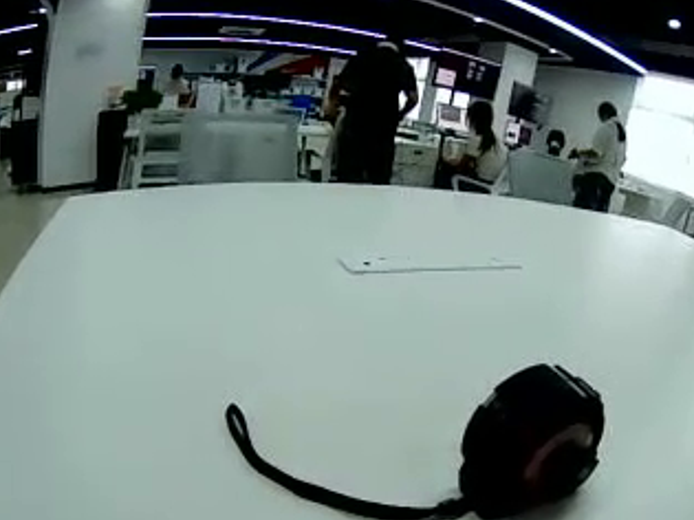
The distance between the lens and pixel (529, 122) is 454.4 cm.
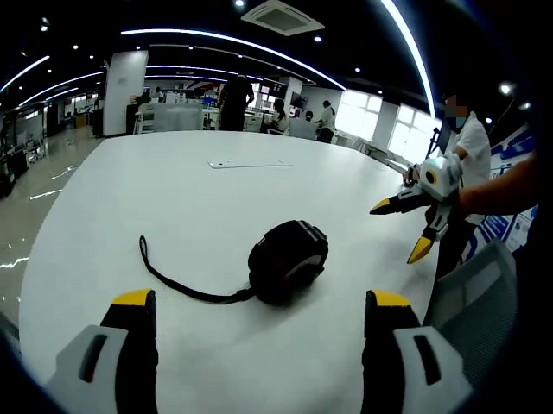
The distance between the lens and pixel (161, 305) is 14.8 cm.
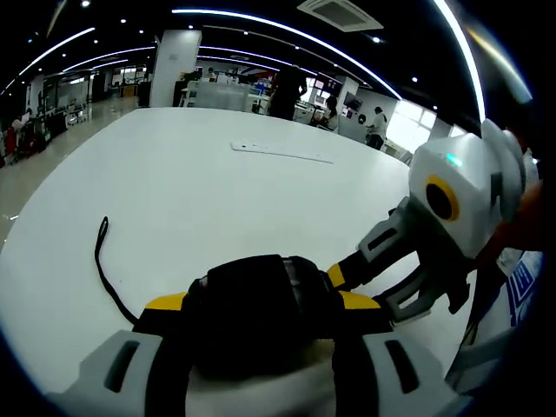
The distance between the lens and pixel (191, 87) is 217.7 cm.
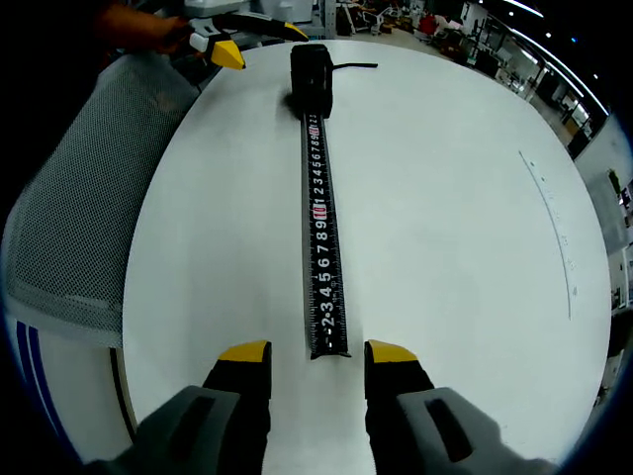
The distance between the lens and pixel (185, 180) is 18.9 cm.
